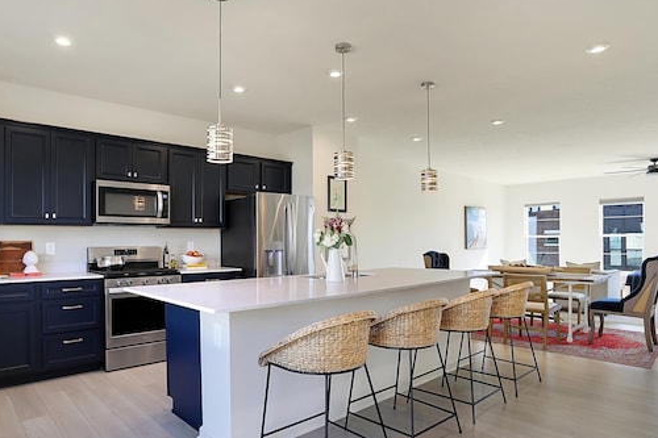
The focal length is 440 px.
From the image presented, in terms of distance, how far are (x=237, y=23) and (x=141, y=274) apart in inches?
99.7

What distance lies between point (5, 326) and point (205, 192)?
2.34 m

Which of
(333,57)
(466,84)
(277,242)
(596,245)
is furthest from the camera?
(596,245)

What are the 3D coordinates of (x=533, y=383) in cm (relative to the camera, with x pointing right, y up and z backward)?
(174, -141, -373)

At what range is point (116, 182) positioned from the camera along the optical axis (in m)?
4.34

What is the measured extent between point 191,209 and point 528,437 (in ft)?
12.7

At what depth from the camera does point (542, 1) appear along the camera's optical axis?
2.76 meters

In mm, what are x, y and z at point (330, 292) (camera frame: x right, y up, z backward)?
(8, -447, -2603)

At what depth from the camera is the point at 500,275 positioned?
198 inches

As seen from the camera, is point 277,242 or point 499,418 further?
point 277,242

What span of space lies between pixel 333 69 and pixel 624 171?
757 centimetres

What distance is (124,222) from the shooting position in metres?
4.33

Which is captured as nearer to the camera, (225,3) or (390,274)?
(225,3)

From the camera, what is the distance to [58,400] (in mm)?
3181

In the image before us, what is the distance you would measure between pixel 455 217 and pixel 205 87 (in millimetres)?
6550

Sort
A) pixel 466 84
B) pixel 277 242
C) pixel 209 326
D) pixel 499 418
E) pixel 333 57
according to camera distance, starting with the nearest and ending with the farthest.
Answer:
pixel 209 326 → pixel 499 418 → pixel 333 57 → pixel 466 84 → pixel 277 242

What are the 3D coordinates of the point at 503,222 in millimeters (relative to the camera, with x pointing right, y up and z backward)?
(4262, -119, -10934)

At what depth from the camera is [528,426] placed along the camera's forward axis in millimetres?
2846

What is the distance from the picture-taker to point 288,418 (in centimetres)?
262

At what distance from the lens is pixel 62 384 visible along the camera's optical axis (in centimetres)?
355

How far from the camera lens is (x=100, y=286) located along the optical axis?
3.97 meters

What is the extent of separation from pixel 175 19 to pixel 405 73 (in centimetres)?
193

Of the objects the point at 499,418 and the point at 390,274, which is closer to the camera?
the point at 499,418
